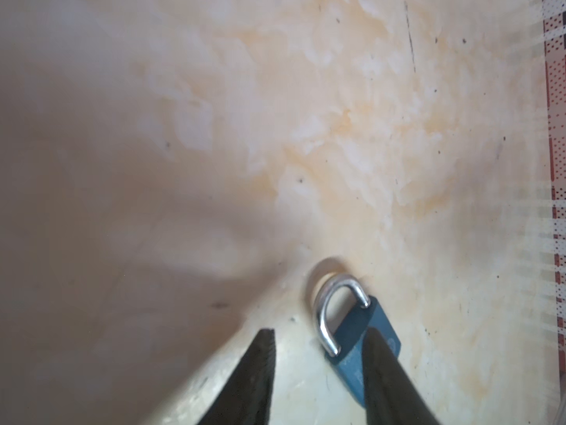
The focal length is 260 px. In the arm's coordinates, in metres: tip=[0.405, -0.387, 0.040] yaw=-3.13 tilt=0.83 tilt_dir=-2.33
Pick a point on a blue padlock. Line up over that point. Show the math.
Blue padlock: at (379, 315)
Spot straight below the gripper: (279, 325)
Error right in the picture ≈ 0.051 m
Error up in the picture ≈ -0.004 m
Picture right, in the arm's axes = (cos(yaw), sin(yaw)) = (cos(-3.13), sin(-3.13)) = (-1.000, -0.012)
Picture up, in the arm's axes = (-sin(yaw), cos(yaw)) = (0.012, -1.000)
Move = error right × picture right + error up × picture up = 0.051 × (-1.000, -0.012) + (-0.004) × (0.012, -1.000) = (-0.051, 0.003) m
New position = tip + move = (0.405, -0.387) + (-0.051, 0.003) = (0.354, -0.384) m
Distance to move = √((-0.051)² + 0.003²) = 0.051 m
Lined up already (within 0.02 m)? 0.051 ≥ 0.02, so no
